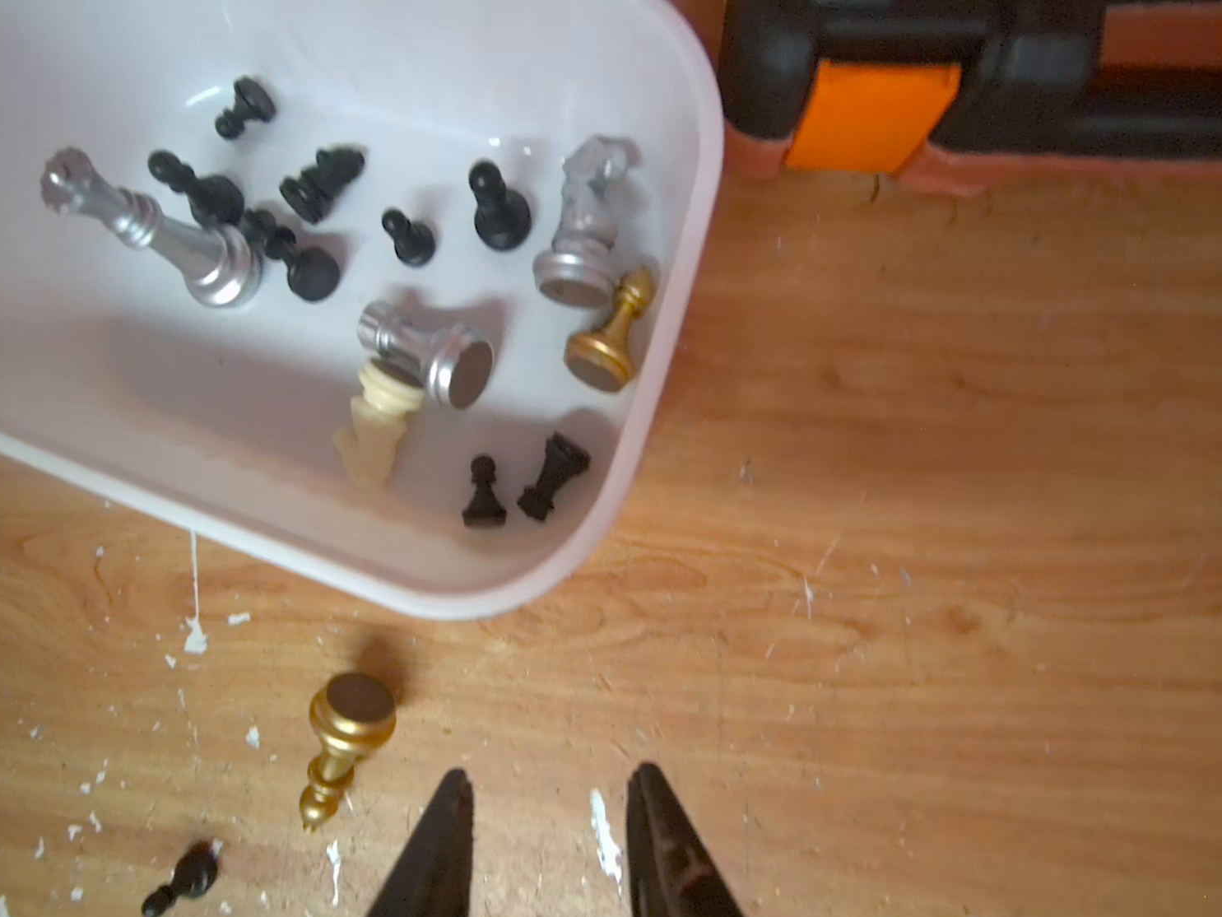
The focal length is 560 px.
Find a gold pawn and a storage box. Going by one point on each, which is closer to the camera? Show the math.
Gold pawn: pixel (614, 330), depth ≈ 18.4 cm
Storage box: pixel (123, 402), depth ≈ 23.5 cm
Compare the depths: 18.4 < 23.5
Closer to the camera: gold pawn
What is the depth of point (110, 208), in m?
0.18
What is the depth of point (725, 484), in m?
0.19
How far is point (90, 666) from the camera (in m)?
0.23
